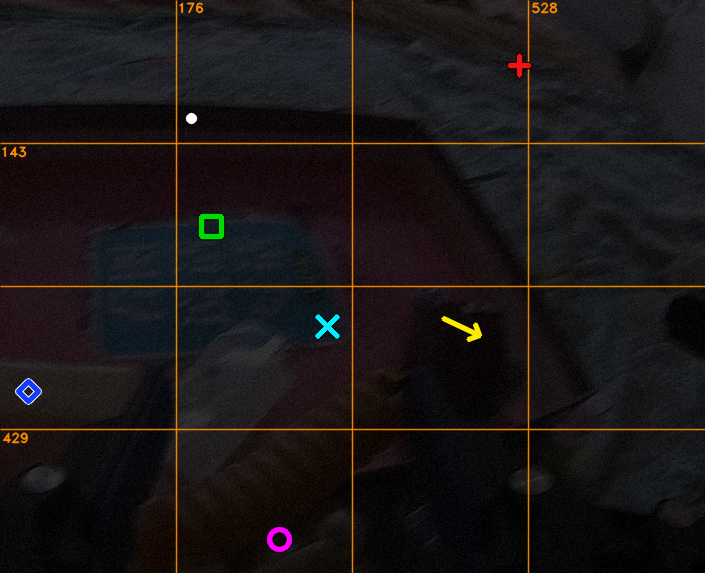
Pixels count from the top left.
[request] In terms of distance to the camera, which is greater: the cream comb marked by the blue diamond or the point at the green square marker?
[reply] point at the green square marker
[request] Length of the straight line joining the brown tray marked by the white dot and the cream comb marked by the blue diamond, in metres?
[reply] 0.201
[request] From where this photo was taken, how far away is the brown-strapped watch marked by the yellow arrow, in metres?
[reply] 0.194
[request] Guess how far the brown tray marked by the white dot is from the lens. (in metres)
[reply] 0.298
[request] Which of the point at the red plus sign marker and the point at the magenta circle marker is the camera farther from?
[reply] point at the red plus sign marker
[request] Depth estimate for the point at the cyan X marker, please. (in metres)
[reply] 0.261
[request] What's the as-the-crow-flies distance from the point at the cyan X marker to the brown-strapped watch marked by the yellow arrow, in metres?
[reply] 0.089
